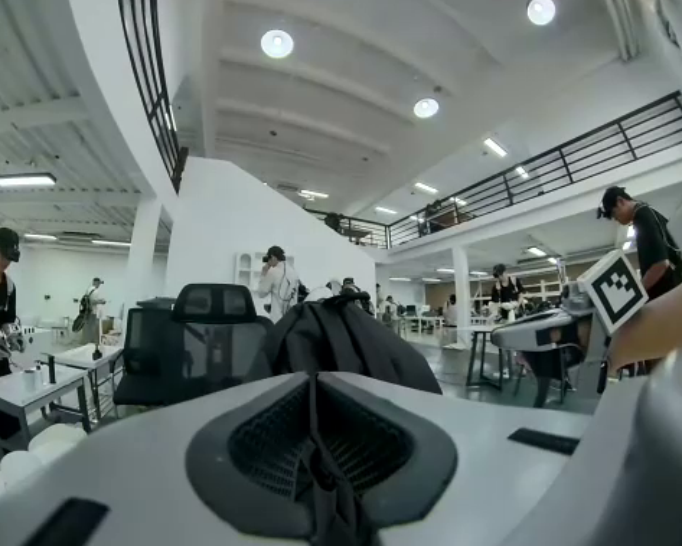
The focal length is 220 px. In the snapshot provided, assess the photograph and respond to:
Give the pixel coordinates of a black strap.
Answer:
(336, 520)

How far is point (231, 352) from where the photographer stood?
32.30 inches

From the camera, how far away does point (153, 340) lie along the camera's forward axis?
1232 mm

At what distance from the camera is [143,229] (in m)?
1.965

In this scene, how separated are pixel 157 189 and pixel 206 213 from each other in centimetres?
109.8

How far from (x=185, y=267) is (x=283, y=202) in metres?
2.114

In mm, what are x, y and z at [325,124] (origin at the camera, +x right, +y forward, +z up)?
(-339, 5361, 4165)

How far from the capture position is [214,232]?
3.151 m

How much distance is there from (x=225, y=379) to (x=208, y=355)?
0.127m

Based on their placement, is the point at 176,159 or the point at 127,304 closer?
the point at 127,304

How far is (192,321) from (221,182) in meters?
3.498

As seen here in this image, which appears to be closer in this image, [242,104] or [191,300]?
[191,300]

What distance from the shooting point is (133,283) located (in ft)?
6.017

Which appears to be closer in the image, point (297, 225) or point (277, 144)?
point (297, 225)

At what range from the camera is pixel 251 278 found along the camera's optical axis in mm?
3229

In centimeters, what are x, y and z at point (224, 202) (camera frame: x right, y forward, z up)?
(-200.2, 331.4, 123.9)

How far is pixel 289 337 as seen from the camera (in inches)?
10.46

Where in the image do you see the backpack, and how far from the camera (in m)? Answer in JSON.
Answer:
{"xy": [345, 332], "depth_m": 0.294}

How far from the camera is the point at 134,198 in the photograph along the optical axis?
7.345ft
